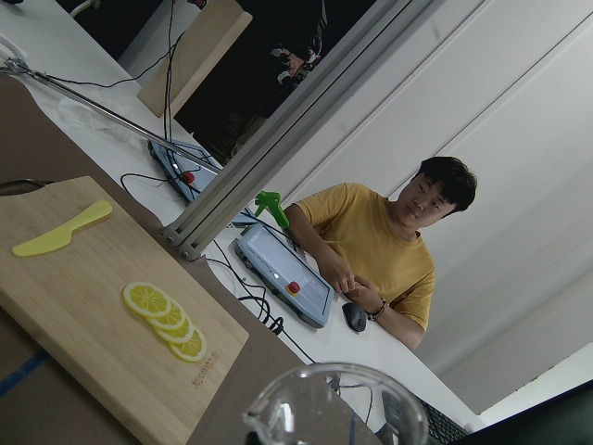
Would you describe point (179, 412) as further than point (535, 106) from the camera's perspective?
No

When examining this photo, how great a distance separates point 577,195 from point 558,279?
51.8 cm

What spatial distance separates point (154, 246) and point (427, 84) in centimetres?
208.5

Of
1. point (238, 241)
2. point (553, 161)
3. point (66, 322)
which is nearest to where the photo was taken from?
point (66, 322)

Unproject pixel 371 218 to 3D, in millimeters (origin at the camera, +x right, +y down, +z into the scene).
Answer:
(259, -10, 1509)

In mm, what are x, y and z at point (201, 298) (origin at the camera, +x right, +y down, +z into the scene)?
(-135, 108, 602)

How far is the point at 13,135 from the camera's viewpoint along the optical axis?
0.583 m

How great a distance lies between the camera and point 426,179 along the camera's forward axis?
1434 mm

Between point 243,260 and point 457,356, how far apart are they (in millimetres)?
1854

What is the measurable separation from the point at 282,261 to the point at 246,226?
0.141 m

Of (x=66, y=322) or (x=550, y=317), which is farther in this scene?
(x=550, y=317)

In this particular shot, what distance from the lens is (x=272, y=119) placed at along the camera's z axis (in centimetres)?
59.0

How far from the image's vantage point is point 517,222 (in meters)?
2.458

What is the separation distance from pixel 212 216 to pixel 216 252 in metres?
0.331

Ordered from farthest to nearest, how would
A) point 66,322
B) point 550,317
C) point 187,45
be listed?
point 550,317, point 187,45, point 66,322

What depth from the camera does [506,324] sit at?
2325 millimetres

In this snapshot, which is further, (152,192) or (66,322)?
(152,192)

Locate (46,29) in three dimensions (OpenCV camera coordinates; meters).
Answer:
(-0.668, -0.511, 1.135)

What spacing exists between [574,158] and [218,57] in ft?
6.698

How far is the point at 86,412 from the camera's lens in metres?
0.392

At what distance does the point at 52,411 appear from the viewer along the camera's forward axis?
14.57 inches

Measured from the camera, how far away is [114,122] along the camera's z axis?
101.2 centimetres

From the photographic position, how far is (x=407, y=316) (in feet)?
4.856
